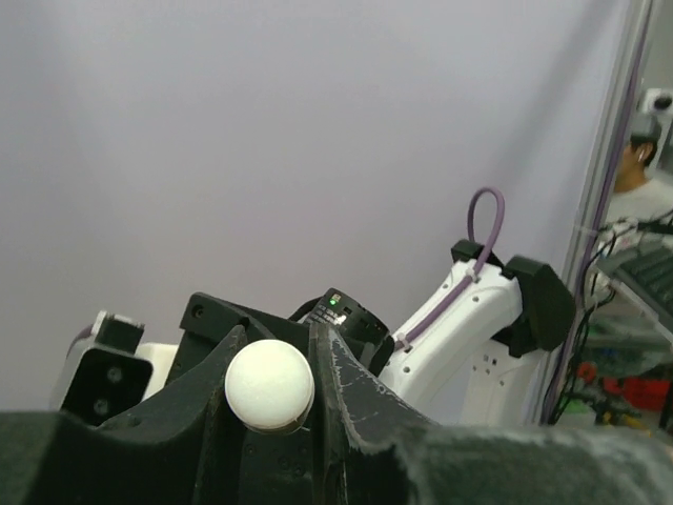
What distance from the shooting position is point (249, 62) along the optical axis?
2.189 feet

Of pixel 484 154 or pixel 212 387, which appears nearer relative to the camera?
pixel 212 387

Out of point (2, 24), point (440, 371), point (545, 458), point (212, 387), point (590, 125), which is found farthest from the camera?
point (590, 125)

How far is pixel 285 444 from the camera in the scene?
0.23 metres

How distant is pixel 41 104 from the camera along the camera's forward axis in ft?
2.15

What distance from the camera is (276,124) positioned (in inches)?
27.46

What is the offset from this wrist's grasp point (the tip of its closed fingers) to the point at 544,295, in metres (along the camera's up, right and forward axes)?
(-0.016, 0.216, 0.298)

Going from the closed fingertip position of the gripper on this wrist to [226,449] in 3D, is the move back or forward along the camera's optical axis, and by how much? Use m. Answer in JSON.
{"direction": "back", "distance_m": 0.053}

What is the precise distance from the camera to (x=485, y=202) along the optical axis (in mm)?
763

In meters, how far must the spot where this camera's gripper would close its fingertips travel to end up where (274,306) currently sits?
0.65

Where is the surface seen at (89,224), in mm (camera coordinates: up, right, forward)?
(46, -403, 713)

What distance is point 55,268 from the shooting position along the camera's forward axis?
728 millimetres

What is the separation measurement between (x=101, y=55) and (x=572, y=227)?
31.74 inches

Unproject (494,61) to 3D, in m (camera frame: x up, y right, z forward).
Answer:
(0.291, 0.241, 0.703)

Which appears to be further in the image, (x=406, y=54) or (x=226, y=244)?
(x=226, y=244)

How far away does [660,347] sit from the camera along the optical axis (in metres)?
1.40

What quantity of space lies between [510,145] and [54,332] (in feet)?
2.74

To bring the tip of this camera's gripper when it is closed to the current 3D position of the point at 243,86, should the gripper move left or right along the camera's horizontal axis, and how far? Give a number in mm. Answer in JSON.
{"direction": "left", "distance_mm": 125}

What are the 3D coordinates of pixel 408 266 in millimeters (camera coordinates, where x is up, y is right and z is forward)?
(-25, 123, 786)

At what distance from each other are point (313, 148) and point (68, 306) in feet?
1.63

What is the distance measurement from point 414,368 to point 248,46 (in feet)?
1.72

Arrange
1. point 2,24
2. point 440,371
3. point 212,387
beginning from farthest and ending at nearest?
point 2,24 > point 440,371 > point 212,387

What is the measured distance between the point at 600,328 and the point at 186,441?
153.6 centimetres

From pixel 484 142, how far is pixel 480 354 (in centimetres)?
38.5

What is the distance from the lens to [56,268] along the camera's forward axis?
728mm

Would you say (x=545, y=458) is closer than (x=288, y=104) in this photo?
Yes

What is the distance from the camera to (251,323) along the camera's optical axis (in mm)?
220
